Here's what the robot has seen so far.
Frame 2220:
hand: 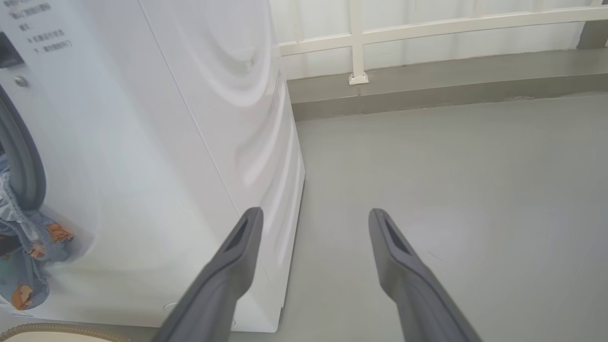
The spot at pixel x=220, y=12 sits 32.5 centimetres from the camera.
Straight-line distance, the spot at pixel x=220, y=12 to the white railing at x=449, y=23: 92.8 centimetres.
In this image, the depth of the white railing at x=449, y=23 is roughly 95.2 centimetres.
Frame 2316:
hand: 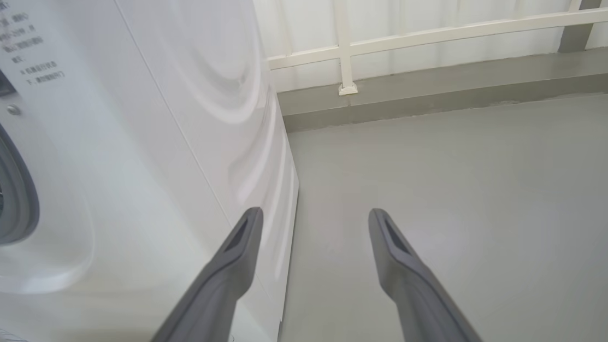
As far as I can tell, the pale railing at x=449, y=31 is 97.5 centimetres from the camera.
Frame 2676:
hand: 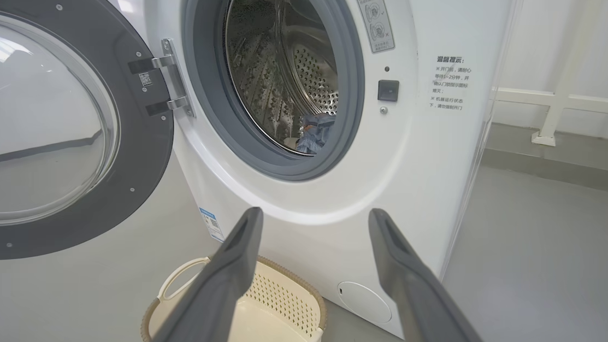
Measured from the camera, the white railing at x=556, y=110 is 91.3 centimetres away.
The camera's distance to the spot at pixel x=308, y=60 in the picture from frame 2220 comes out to 115.8 centimetres.
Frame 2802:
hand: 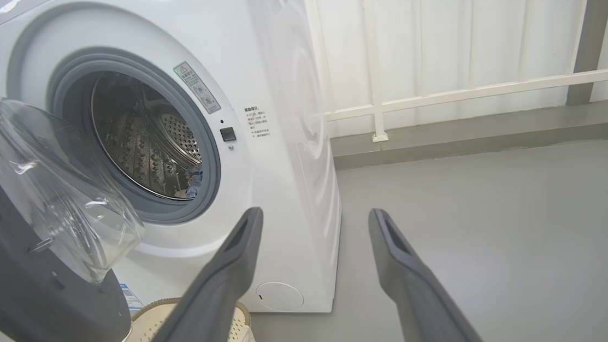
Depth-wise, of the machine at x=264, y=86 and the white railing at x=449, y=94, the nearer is the machine.
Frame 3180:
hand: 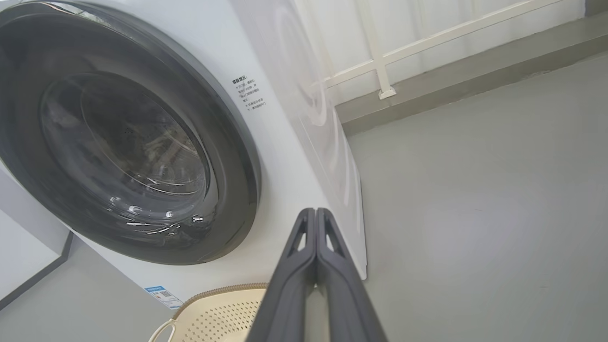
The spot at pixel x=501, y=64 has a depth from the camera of 106.7 centimetres.
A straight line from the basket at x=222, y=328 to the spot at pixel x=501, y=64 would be 134.0 centimetres long.
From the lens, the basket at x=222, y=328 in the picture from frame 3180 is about 61.9 centimetres away.
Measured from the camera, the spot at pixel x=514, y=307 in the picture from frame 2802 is 52.5 centimetres away.
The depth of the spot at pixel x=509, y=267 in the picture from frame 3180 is 49.6 centimetres.
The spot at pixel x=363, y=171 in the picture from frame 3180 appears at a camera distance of 98.6 centimetres.
